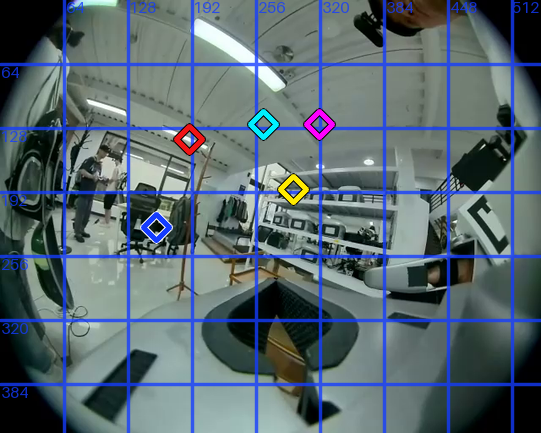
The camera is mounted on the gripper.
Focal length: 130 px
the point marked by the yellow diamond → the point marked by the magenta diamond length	1.3m
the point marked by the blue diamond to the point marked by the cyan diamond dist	2.8m
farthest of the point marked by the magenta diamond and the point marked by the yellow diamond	The point marked by the yellow diamond
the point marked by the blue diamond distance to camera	1.8m
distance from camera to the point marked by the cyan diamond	2.2m
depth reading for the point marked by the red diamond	2.3m
